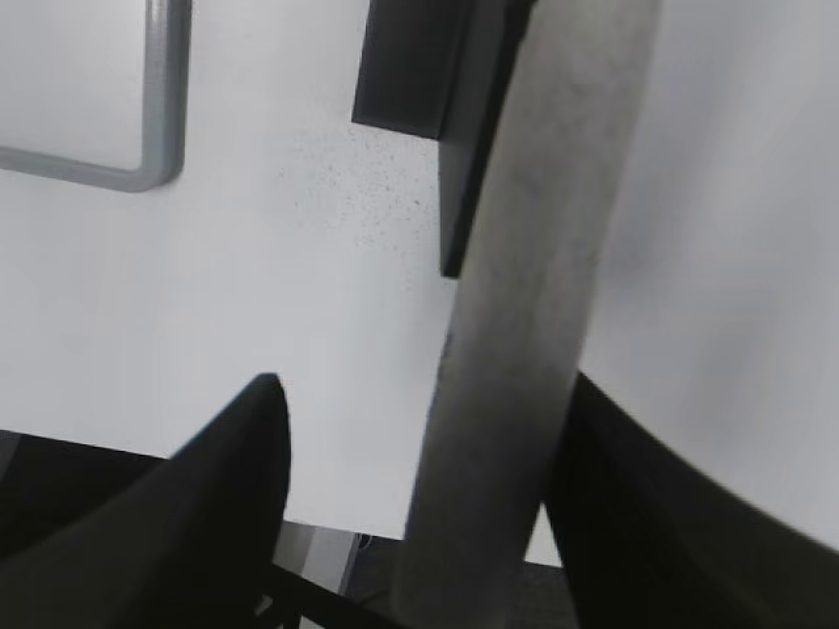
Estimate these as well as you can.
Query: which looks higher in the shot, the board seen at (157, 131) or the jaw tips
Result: The board seen at (157, 131) is higher in the shot.
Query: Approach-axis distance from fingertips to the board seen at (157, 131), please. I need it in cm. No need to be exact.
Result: About 12 cm, forward only.
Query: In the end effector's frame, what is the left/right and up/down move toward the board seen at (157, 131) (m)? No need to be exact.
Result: In the end effector's frame, pointing the fingers straight at the board seen at (157, 131) calls for a shift of 0.08 m to the left and 0.03 m up.
